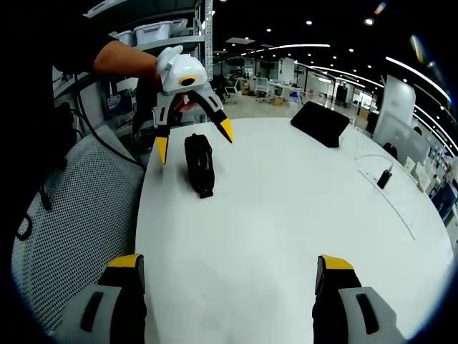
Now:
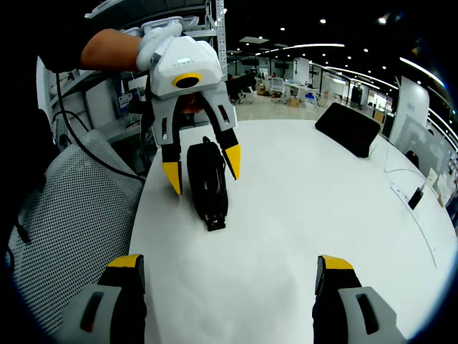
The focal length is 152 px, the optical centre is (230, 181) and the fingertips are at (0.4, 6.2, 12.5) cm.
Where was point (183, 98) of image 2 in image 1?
[177, 96]
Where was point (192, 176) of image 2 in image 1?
[188, 157]
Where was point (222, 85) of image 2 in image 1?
[208, 85]
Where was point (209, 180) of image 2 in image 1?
[201, 158]
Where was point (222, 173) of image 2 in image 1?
[210, 155]
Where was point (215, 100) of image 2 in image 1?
[206, 94]
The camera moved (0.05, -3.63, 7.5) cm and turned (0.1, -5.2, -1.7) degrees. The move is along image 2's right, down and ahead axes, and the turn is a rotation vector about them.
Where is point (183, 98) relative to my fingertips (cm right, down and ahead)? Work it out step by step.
Same point in image 1: (177, 96)
Lens distortion: too large to triangulate
Depth ≈ 16.8 cm
Right of the camera ≈ -6.1 cm
Down from the camera ≈ -10.8 cm
Offset = (right, down, depth) - fingertips = (-6.1, -10.8, 16.8) - (0.4, 6.2, 12.5) = (-6.5, -17.0, 4.3) cm
Between the fingers? no
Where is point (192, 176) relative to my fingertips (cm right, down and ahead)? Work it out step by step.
Same point in image 1: (188, 157)
Lens distortion: too large to triangulate
Depth ≈ 18.8 cm
Right of the camera ≈ -4.9 cm
Down from the camera ≈ -0.7 cm
Offset = (right, down, depth) - fingertips = (-4.9, -0.7, 18.8) - (0.4, 6.2, 12.5) = (-5.3, -6.9, 6.3) cm
Between the fingers? no
